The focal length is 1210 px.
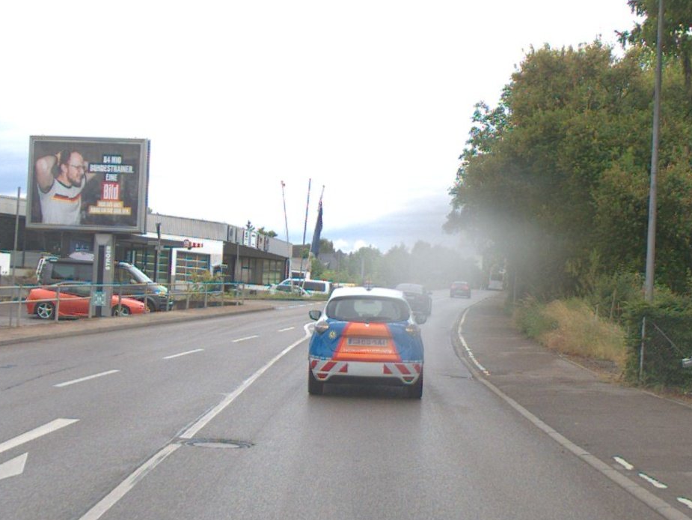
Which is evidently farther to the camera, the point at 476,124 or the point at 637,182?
the point at 476,124

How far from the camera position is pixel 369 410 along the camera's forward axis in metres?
15.0

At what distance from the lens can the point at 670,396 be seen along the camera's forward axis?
58.8 feet

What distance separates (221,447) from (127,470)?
1598mm

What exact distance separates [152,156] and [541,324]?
13289 millimetres

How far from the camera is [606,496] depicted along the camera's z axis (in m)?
9.15

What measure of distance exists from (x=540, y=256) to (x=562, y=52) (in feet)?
28.6

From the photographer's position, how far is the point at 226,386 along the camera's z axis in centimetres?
1799

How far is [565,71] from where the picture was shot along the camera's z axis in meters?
45.2

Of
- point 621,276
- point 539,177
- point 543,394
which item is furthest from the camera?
point 539,177

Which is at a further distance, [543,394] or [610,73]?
[610,73]

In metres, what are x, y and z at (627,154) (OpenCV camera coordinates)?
(9.49, -3.38, 40.62)

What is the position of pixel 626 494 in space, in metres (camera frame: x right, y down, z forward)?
(2.16, 1.72, 9.21)

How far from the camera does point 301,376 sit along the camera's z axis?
20.0 metres

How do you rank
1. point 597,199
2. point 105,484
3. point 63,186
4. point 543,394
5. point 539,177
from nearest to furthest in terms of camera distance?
point 105,484 < point 543,394 < point 63,186 < point 597,199 < point 539,177

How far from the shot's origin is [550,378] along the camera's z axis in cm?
2161

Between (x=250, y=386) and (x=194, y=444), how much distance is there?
6.65 meters

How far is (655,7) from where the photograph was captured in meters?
23.6

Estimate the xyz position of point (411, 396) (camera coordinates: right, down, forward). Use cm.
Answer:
(94, 185, 1713)

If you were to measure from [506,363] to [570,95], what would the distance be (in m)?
20.2

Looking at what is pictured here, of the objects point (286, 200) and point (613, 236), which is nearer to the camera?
point (613, 236)

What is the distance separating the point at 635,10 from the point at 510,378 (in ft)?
28.7

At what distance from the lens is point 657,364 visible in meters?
20.9
